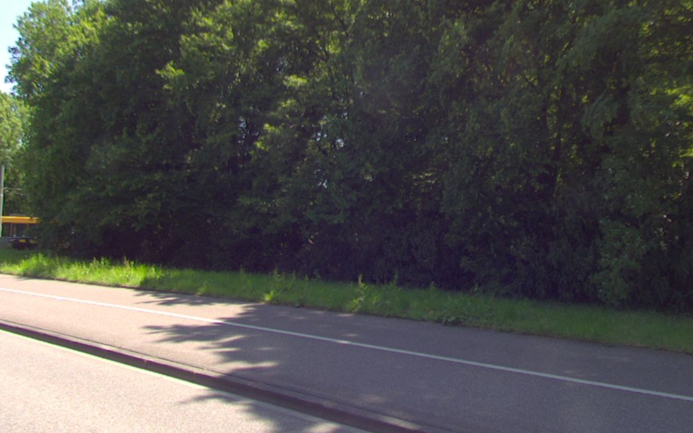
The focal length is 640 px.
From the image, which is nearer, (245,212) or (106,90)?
(245,212)

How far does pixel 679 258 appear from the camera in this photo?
45.1ft

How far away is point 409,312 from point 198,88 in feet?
65.3

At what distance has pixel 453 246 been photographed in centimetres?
1785

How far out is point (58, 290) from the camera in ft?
56.6

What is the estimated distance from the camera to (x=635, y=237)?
41.3 feet

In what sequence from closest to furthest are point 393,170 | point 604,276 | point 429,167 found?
point 604,276 → point 393,170 → point 429,167

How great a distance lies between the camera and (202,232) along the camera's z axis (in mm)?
28723

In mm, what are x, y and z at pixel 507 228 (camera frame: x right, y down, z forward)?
(3943, 271, 15624)

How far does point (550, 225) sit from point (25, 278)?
53.3 feet

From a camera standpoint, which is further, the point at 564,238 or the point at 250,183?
the point at 250,183

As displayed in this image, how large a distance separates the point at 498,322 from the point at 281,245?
1718cm

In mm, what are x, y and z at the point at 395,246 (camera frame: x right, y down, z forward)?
(1503, 907, 19559)

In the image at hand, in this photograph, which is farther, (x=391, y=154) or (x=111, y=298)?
(x=391, y=154)

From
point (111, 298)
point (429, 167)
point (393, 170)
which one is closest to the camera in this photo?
point (111, 298)

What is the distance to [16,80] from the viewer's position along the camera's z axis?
4076 cm

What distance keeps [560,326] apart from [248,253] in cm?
1857

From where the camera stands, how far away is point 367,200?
1904 centimetres

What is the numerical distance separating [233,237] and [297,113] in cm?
549

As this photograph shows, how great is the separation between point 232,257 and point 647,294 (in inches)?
670

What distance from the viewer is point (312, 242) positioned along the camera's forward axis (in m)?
23.7

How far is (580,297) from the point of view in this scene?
1479 cm

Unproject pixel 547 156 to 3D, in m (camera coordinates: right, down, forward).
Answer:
(4.33, -1.25, 13.77)
